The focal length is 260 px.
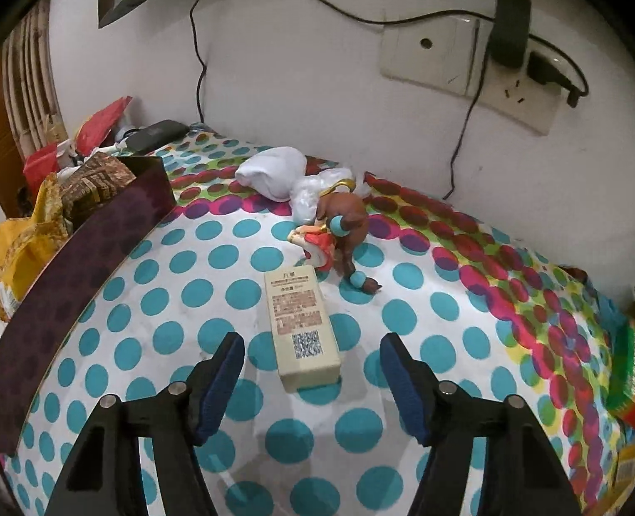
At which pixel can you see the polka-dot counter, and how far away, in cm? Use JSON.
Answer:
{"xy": [375, 404], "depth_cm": 11.8}

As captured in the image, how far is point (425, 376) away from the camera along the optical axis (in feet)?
0.260

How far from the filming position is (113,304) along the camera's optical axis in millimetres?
151

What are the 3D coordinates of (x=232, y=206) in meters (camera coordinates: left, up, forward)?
(0.081, 0.050, 0.232)

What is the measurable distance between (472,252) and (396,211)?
8.1cm

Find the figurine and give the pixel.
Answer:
[337, 237]

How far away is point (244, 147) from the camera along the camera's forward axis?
1.082 feet

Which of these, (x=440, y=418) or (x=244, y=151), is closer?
(x=440, y=418)

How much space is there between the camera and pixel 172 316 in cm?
15.0

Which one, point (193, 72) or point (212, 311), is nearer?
point (212, 311)

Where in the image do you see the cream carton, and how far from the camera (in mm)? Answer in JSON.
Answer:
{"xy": [302, 328], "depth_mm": 118}

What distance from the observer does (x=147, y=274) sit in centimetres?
17.3

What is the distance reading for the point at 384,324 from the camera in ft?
0.497

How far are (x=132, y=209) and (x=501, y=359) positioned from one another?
1.021ft

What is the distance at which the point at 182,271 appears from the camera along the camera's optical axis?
0.580 feet

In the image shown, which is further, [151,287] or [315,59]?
[315,59]

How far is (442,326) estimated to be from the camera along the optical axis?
5.91 inches

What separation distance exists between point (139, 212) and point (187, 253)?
2.66 inches

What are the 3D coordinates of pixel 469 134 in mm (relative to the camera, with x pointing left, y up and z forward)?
(-144, 119, 193)

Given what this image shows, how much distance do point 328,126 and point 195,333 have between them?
0.257 m
